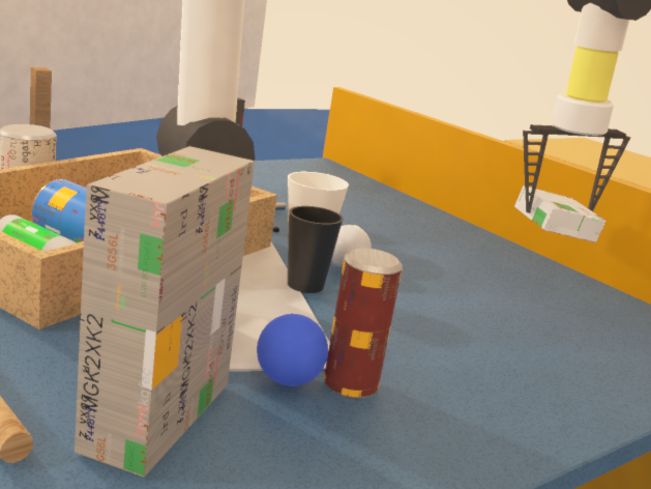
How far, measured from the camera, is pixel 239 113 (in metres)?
1.158

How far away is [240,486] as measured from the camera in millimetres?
569

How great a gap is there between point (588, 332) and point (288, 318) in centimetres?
43.7

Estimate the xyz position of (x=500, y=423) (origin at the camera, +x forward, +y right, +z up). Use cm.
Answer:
(71.1, 16.2, -16.6)

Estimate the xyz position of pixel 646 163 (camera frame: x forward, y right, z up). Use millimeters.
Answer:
(2430, 1015, 257)

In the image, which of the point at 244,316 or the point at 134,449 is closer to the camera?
the point at 134,449

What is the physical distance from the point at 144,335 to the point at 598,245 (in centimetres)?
79.7

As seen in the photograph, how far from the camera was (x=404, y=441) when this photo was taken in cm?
65.8

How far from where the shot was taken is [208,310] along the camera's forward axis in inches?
23.64

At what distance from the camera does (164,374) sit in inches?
21.47

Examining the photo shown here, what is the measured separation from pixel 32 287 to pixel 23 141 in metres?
0.334

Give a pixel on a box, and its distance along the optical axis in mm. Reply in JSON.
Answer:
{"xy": [157, 301], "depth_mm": 507}

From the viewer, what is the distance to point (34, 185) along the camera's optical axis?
3.217ft

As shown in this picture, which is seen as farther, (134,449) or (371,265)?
(371,265)

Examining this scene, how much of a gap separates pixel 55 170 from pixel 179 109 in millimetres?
396

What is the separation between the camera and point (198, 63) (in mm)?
652

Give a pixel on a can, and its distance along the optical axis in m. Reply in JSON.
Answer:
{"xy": [362, 322], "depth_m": 0.678}

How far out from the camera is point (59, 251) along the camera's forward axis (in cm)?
73.3
